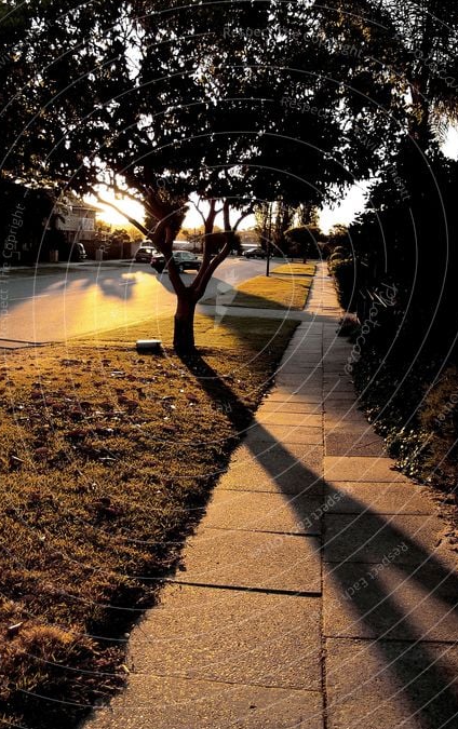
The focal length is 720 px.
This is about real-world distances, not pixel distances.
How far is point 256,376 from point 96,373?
8.30 feet

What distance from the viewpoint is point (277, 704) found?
3060mm

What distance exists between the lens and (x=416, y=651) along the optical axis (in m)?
3.50

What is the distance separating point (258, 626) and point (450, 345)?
13.3 feet

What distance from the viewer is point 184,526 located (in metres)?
5.12

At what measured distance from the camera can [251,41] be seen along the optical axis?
419 inches

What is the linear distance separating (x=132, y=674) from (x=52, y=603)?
79 cm

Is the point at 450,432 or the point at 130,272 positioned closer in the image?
the point at 450,432

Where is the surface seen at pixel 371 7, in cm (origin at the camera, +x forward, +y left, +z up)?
(1141, -229, 575)

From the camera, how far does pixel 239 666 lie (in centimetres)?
335

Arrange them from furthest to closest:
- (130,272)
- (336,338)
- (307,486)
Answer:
1. (130,272)
2. (336,338)
3. (307,486)

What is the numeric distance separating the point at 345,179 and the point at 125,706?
9.62 m

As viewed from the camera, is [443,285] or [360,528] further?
[443,285]

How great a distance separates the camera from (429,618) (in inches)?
150

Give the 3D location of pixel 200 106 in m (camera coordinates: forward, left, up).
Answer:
(10.45, 0.42, 3.79)

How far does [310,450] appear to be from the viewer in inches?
282

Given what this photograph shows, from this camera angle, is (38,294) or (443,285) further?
(38,294)

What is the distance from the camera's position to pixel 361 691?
316 cm

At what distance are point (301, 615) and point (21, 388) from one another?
258 inches

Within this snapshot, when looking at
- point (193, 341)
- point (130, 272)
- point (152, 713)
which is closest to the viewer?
point (152, 713)

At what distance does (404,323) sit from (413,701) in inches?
244

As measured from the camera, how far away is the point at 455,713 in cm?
302

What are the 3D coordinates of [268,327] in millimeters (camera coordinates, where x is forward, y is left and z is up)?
(19075, -1039, 972)
